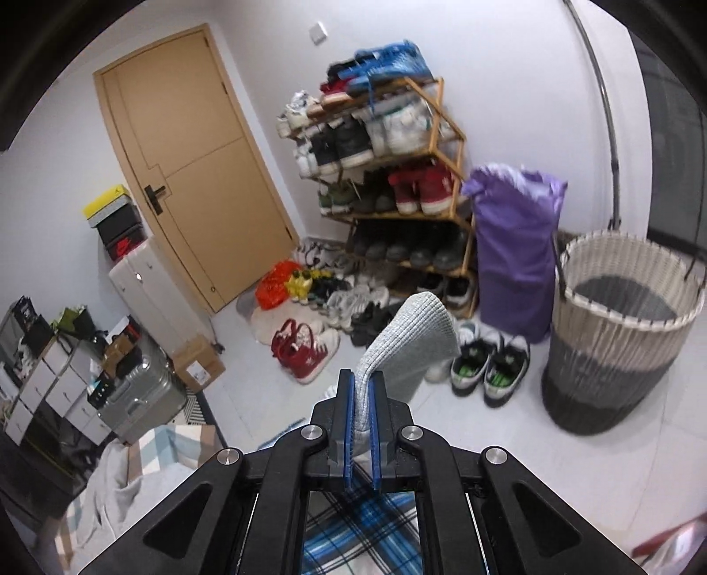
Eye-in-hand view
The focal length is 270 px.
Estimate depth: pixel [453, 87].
59.8 cm
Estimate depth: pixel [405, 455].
6.8 cm
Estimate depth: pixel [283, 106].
117.9 cm
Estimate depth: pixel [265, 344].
123.9 cm
